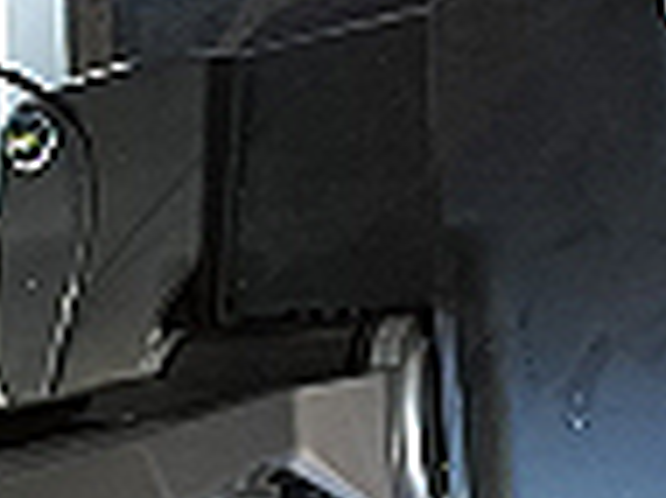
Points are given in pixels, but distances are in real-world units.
- What's the as-the-crow-flies distance from the spot at pixel column 592, row 3 to the spot at pixel column 634, row 277?
- 18.7 centimeters
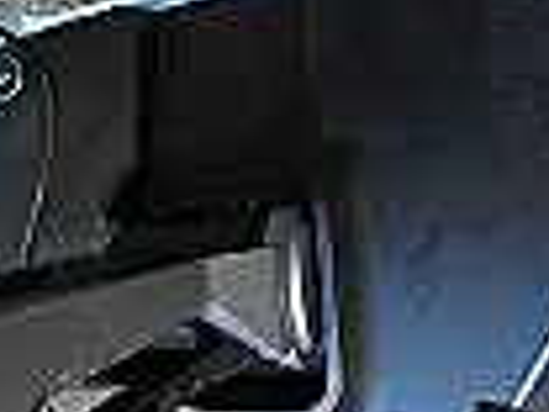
- What's the as-the-crow-flies distance from the spot at pixel column 197, row 39 to the spot at pixel column 530, row 293?
- 40.9 centimeters
